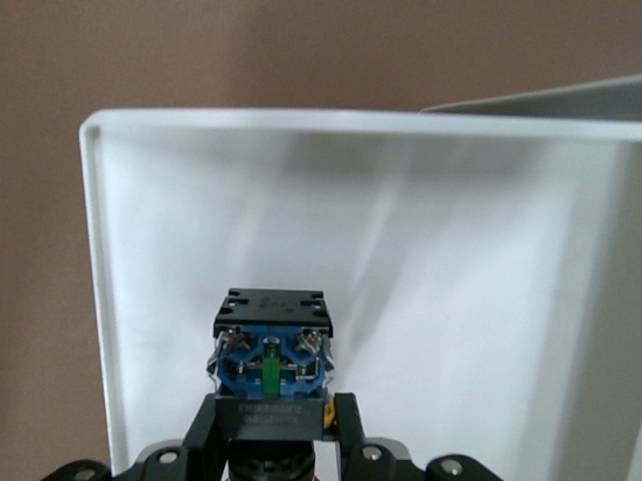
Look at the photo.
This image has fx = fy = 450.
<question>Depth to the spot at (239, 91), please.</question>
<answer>11.9 inches</answer>
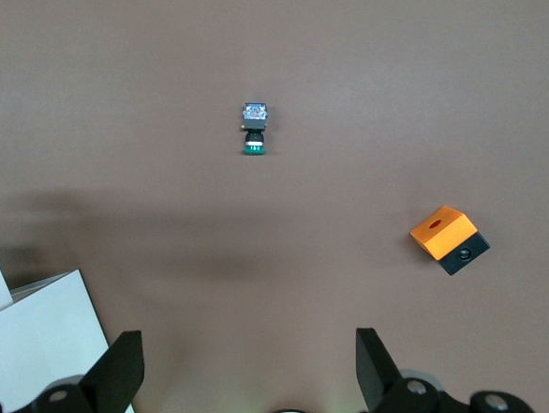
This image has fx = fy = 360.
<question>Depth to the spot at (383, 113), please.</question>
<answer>22.5 inches</answer>
